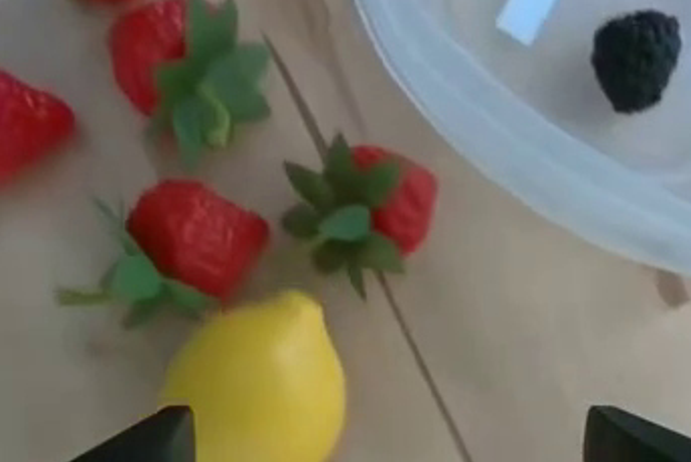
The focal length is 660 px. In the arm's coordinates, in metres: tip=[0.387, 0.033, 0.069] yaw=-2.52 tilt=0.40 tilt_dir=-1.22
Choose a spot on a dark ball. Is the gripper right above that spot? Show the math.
Dark ball: at (637, 57)
Spot straight below the gripper: (355, 396)
Error right in the picture ≈ 0.075 m
Error up in the picture ≈ 0.093 m
Picture right, in the arm's axes = (cos(yaw), sin(yaw)) = (cos(-2.52), sin(-2.52)) = (-0.813, -0.582)
Picture up, in the arm's axes = (-sin(yaw), cos(yaw)) = (0.582, -0.813)
Move = error right × picture right + error up × picture up = 0.075 × (-0.813, -0.582) + 0.093 × (0.582, -0.813) = (-0.007, -0.119) m
New position = tip + move = (0.387, 0.033) + (-0.007, -0.119) = (0.380, -0.086) m
Distance to move = √((-0.007)² + (-0.119)²) = 0.119 m
Lined up (within 0.02 m)? 0.119 ≥ 0.02, so no
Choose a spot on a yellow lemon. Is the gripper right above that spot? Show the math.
Yellow lemon: at (254, 406)
Spot straight below the gripper: (355, 396)
Error right in the picture ≈ -0.027 m
Error up in the picture ≈ 0.001 m
Picture right, in the arm's axes = (cos(yaw), sin(yaw)) = (cos(-2.52), sin(-2.52)) = (-0.813, -0.582)
Picture up, in the arm's axes = (-sin(yaw), cos(yaw)) = (0.582, -0.813)
Move = error right × picture right + error up × picture up = -0.027 × (-0.813, -0.582) + 0.001 × (0.582, -0.813) = (0.023, 0.015) m
New position = tip + move = (0.387, 0.033) + (0.023, 0.015) = (0.410, 0.048) m
Distance to move = √(0.023² + 0.015²) = 0.027 m
Lined up (within 0.02 m)? 0.027 ≥ 0.02, so no
